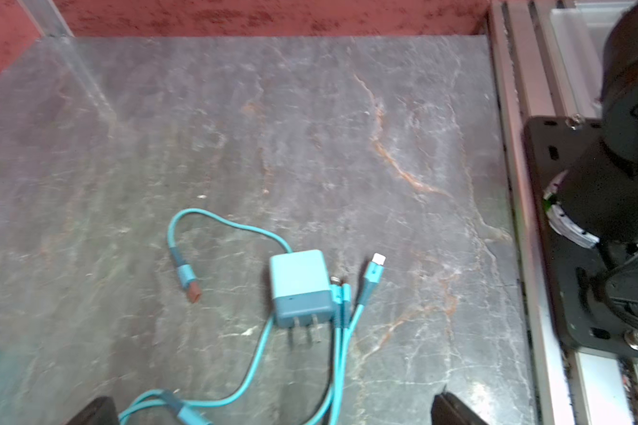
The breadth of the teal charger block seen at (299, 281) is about 1.6 inches.
